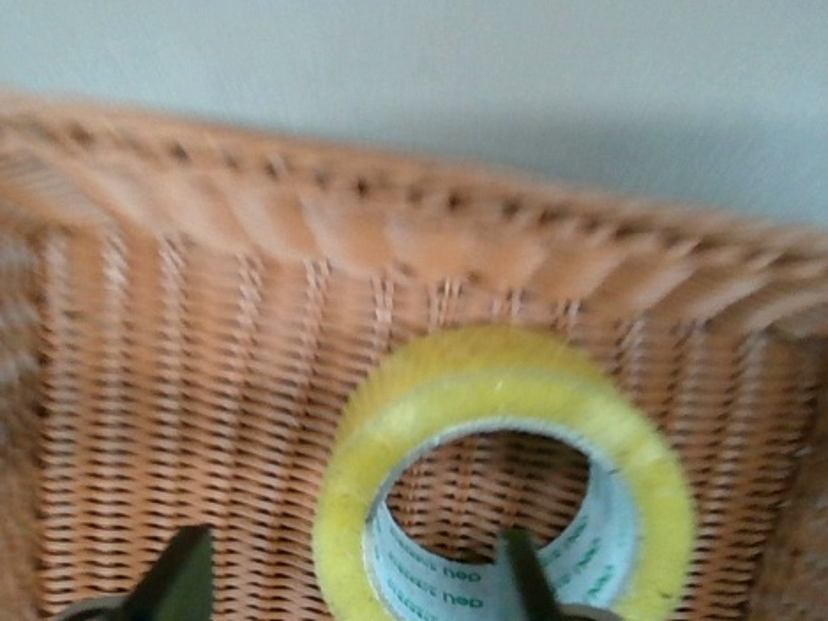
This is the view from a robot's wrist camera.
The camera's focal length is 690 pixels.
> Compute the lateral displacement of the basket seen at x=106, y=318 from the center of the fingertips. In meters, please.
left by 0.091 meters
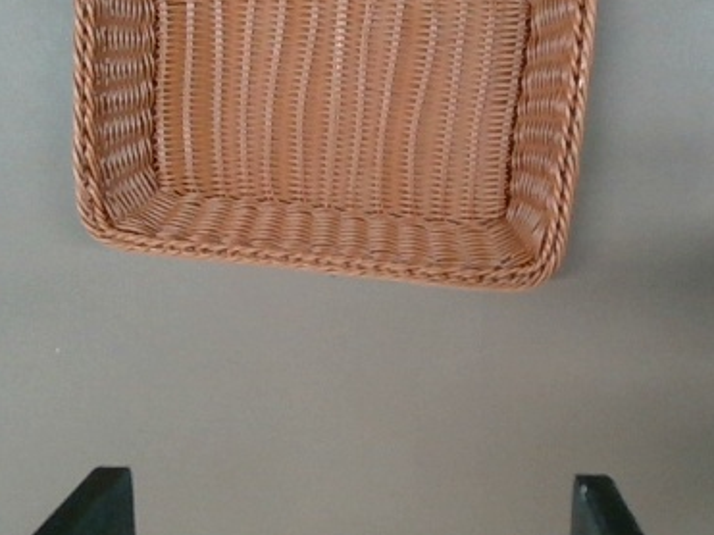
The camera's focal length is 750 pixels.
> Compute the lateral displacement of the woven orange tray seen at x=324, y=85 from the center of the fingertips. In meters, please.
left by 0.047 meters
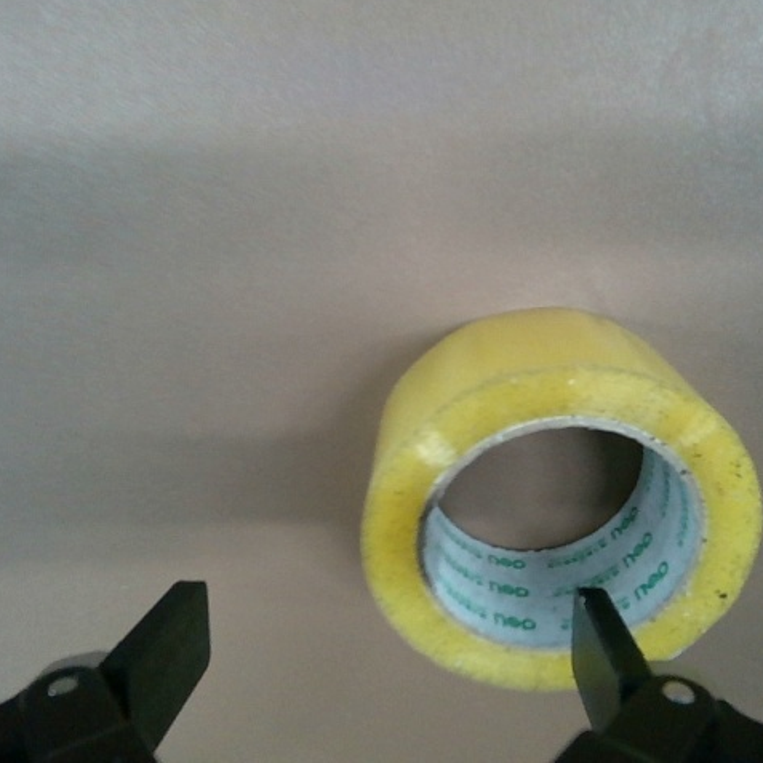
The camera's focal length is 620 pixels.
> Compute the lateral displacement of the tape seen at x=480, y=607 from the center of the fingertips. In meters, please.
right by 0.026 meters
